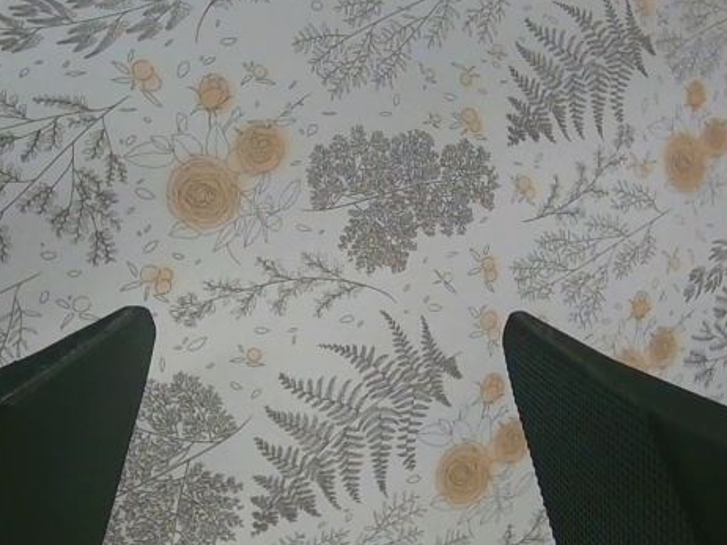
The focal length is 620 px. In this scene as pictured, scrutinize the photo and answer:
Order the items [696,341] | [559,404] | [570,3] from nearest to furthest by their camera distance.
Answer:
1. [559,404]
2. [570,3]
3. [696,341]

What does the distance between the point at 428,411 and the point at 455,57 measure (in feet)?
0.736

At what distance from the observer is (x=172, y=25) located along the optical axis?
1.050 ft

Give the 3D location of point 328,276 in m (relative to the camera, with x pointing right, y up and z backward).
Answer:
(-0.021, -0.002, -0.359)

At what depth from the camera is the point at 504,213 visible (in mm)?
410

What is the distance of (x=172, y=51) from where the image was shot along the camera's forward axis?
320 millimetres

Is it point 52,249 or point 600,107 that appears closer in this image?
point 52,249

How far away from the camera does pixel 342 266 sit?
1.191 feet

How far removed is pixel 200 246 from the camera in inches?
12.94

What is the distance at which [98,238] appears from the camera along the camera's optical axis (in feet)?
1.007

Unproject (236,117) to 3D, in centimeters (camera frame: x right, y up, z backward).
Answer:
(-7.0, 8.6, -33.6)

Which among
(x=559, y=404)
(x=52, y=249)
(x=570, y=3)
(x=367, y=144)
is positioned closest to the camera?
(x=559, y=404)

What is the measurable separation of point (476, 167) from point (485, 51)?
78 mm

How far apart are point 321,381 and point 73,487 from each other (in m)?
0.256

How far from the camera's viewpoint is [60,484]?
0.330 feet

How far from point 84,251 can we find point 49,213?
0.025 meters

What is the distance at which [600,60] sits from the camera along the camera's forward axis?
44.3 cm

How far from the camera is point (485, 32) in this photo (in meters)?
0.403

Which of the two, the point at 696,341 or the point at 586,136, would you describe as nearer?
the point at 586,136

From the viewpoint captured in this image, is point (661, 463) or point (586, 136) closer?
point (661, 463)

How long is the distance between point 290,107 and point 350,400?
17.3cm

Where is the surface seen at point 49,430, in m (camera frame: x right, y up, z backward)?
(-0.050, -0.025, -0.096)

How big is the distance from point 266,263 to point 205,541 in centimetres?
15.3
